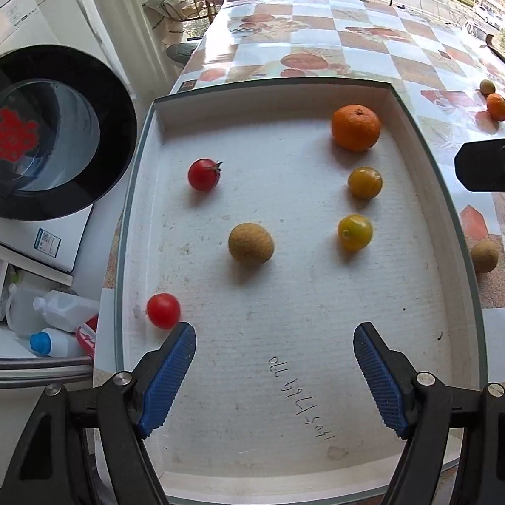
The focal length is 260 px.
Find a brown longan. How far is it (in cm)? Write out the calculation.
Position in the image: (251, 242)
Endpoints: (237, 225), (263, 263)
Apparent size = sqrt((263 - 237)^2 + (263 - 225)^2) = 46 px
True size ≈ 2.6 cm
Distance = focal length * true size / apparent size = 260 * 2.6 / 46 = 14.7 cm
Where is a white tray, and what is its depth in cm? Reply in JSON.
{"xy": [131, 220], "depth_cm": 14.9}
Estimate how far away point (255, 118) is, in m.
0.202
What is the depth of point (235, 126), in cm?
20.1
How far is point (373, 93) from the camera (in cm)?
18.6
